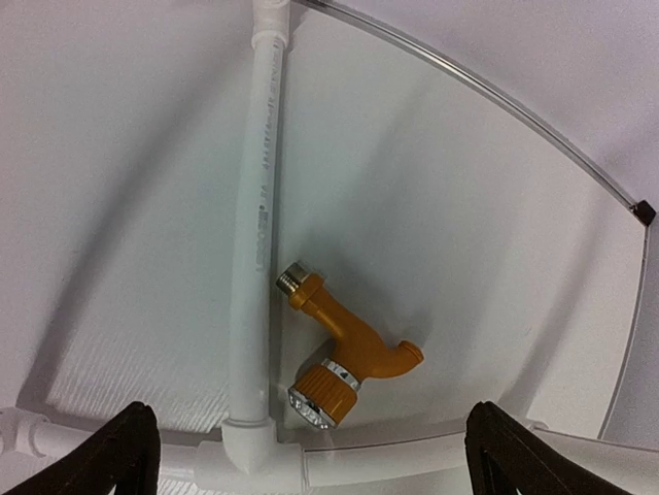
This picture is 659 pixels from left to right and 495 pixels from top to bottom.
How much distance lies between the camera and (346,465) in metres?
0.214

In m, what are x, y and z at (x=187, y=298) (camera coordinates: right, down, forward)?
(-0.093, 0.035, 0.233)

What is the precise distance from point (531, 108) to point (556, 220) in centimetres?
14.1

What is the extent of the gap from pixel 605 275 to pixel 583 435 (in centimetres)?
15.7

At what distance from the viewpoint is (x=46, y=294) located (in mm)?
219

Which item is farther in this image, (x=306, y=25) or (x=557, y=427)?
(x=306, y=25)

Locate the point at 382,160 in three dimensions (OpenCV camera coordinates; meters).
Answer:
(0.049, -0.070, 0.277)

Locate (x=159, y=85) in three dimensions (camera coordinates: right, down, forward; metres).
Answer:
(-0.148, -0.147, 0.276)

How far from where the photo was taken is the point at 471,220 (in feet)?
0.892

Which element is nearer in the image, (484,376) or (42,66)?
(484,376)

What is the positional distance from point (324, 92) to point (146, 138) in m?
0.157

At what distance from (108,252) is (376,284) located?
201mm

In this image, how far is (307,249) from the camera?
251mm

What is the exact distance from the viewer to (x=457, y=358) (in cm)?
24.2

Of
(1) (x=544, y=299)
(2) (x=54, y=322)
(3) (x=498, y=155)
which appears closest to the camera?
(2) (x=54, y=322)

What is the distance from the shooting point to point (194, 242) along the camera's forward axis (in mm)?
244

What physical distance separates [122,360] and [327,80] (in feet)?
0.926

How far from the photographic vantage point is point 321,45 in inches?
12.00

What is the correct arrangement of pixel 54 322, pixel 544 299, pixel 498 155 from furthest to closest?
pixel 498 155 → pixel 544 299 → pixel 54 322

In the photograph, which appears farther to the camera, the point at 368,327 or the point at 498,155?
the point at 498,155

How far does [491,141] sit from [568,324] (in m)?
0.182

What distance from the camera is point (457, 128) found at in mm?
296

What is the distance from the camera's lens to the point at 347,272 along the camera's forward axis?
0.250 m
